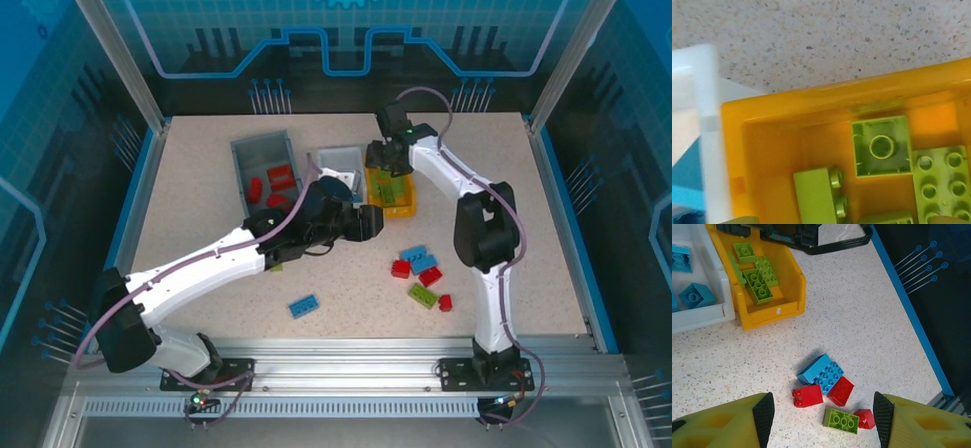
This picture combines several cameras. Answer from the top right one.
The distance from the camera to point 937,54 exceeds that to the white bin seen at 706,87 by 54 mm.
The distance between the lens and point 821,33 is 203 mm.
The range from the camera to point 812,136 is 194 mm.
